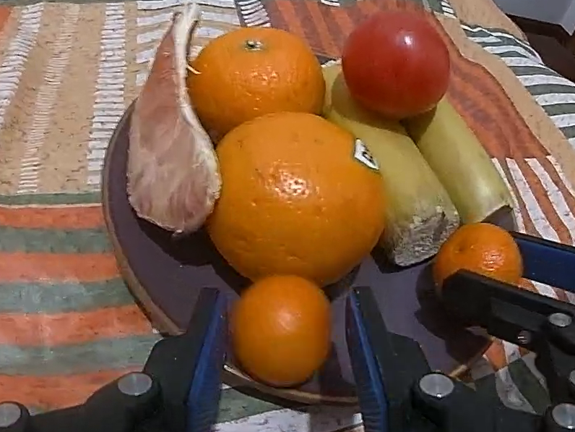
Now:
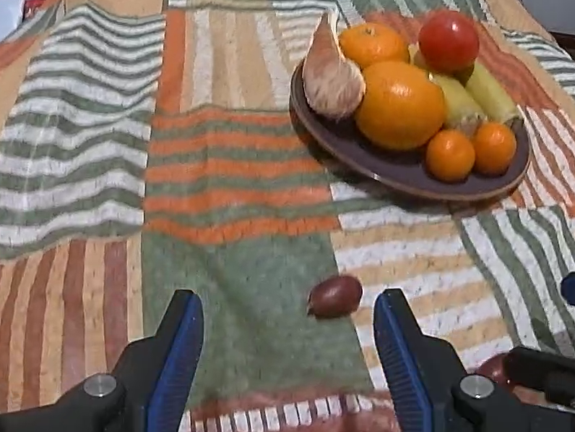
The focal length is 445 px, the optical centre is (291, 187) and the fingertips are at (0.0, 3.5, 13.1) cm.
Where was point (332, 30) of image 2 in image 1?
[179, 52]
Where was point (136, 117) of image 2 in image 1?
out of view
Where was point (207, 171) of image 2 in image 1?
out of view
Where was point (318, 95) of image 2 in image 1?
[140, 184]
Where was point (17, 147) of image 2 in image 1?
out of view
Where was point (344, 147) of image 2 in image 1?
[188, 288]
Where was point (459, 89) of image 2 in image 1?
[411, 154]
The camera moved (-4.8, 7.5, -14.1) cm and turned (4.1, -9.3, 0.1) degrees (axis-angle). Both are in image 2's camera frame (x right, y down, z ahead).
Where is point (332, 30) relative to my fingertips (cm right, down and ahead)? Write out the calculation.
Match in image 1: (179, 52)
Lens distortion: too large to triangulate
Depth by eye ≈ 31.8 cm
Right of the camera ≈ 3.1 cm
Down from the camera ≈ -11.8 cm
From the fingertips = (right, down, depth) - fingertips = (3.1, -11.8, 31.8) - (0.0, 3.5, 13.1) = (3.1, -15.3, 18.7) cm
Between the fingers? no
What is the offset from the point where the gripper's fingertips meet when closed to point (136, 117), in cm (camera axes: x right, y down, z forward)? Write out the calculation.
Match in image 1: out of view, so can't triangulate
Depth by eye ≈ 30.1 cm
Right of the camera ≈ -11.0 cm
Down from the camera ≈ -5.0 cm
From the fingertips = (right, down, depth) - fingertips = (-11.0, -5.0, 30.1) - (0.0, 3.5, 13.1) = (-11.0, -8.5, 17.0) cm
Between the fingers? no
